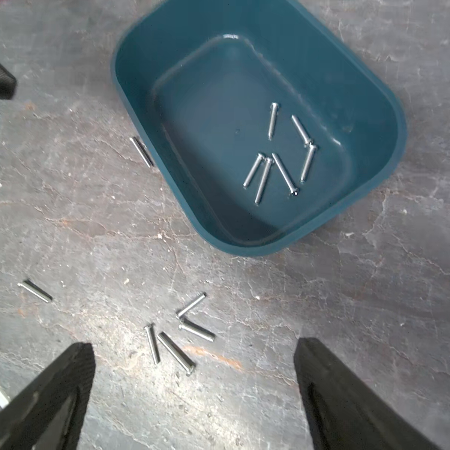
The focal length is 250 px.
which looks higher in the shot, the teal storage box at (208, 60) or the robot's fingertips In the shot, the teal storage box at (208, 60) appears higher than the robot's fingertips.
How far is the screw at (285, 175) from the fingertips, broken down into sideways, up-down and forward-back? 8.6 cm to the right, 1.4 cm up and 17.1 cm forward to reach the screw at (285, 175).
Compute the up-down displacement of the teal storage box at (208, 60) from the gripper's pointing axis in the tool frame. Shift 11.1 cm up to line up.
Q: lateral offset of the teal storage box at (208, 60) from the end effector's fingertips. Probably 1.4 cm to the right.
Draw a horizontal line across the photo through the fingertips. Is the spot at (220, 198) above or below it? The spot at (220, 198) appears above the fingertips in the photo.
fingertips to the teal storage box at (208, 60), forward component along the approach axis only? About 28.2 cm.
